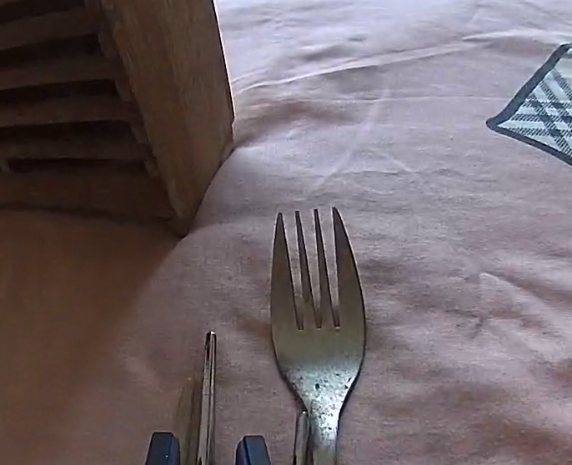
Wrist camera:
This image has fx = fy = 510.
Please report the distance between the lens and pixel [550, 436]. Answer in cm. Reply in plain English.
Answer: From where the picture was taken, pixel [550, 436] is about 11.7cm away.
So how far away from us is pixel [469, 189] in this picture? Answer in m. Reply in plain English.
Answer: Pixel [469, 189] lies at roughly 0.187m from the camera.
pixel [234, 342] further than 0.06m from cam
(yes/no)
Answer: yes
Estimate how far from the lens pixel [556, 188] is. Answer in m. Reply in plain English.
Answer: Measured from the camera, pixel [556, 188] is 0.184m away.
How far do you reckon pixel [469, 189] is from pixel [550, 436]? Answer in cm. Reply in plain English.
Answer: The Euclidean distance from pixel [469, 189] to pixel [550, 436] measures 9.7cm.
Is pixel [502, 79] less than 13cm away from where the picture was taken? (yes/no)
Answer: no
